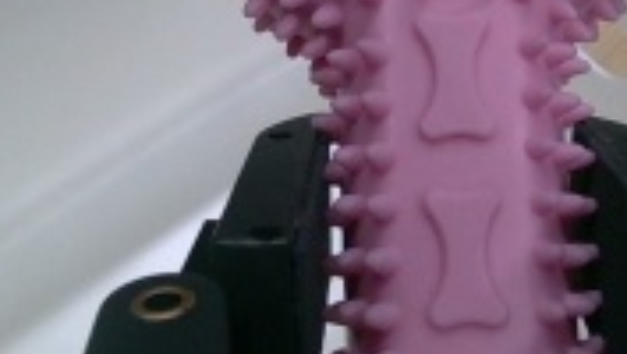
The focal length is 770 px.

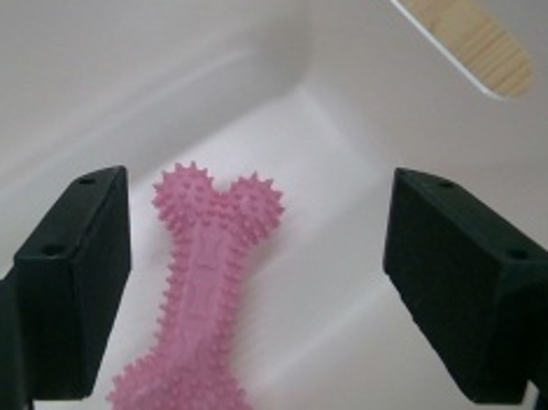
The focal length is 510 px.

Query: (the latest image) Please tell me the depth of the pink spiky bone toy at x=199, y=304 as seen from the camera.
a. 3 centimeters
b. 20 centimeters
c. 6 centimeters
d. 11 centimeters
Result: b
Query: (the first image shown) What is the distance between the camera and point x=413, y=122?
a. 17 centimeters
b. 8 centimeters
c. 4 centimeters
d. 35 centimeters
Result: b
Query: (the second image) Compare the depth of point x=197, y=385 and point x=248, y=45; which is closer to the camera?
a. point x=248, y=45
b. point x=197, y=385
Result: b
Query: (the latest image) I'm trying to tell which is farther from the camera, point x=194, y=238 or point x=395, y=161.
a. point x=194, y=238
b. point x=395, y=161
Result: b
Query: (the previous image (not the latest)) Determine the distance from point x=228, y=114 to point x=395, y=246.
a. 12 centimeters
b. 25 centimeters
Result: b
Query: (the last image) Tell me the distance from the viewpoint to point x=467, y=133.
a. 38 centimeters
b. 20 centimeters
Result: b
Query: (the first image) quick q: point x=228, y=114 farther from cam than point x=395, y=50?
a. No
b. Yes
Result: b
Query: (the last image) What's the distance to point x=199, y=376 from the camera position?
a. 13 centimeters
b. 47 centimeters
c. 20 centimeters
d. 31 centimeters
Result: c
